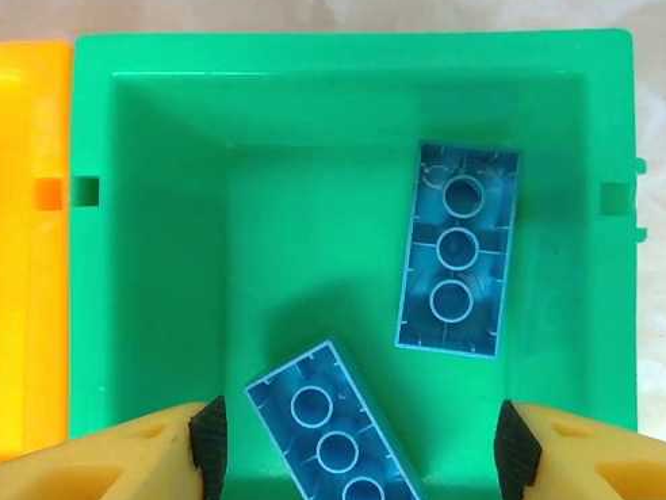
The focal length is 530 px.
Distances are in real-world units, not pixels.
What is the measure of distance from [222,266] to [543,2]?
14.6cm

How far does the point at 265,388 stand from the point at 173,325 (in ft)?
0.129

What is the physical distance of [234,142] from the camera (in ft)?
0.607

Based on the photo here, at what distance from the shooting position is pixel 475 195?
0.161 meters

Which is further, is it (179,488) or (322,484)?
(322,484)

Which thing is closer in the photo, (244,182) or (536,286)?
(536,286)

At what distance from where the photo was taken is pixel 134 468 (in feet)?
0.230

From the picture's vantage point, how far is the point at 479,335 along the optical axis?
0.162m

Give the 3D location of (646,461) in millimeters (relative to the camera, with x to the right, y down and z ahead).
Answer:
(41, 28, 68)

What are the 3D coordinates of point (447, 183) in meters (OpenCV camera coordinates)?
(0.035, -0.020, 0.161)

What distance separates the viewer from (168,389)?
146mm

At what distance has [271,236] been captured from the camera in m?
0.191

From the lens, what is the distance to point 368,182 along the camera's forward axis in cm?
18.6

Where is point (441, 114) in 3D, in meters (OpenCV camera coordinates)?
(0.029, -0.036, 0.138)

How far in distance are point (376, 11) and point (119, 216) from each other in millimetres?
120

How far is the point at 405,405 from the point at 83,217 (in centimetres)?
12.2

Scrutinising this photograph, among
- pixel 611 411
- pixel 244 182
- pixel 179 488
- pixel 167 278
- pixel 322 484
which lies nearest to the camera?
pixel 179 488

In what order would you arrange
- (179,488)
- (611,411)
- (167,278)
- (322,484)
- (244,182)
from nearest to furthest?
(179,488), (611,411), (167,278), (322,484), (244,182)

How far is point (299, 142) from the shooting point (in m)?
0.185

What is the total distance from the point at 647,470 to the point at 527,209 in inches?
3.80

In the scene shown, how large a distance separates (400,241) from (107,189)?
100mm

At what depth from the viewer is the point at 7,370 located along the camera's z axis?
20.5 cm
